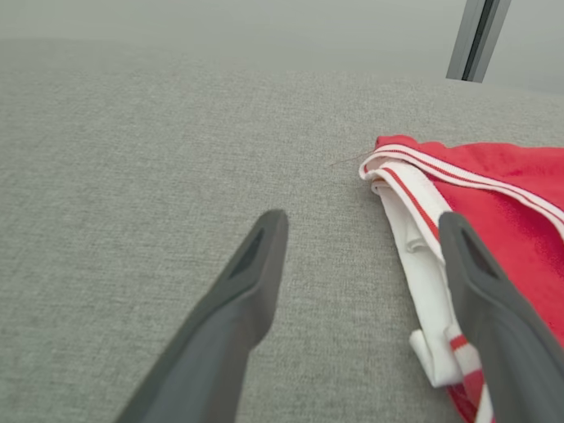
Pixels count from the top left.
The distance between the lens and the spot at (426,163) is 20.3 centimeters.
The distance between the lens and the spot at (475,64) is 65.0 centimeters.
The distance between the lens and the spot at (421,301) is 15.1 centimeters.
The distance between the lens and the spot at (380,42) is 63.3 centimeters.
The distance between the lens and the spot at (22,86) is 33.5 centimeters.
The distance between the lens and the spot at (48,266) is 19.2 centimeters.
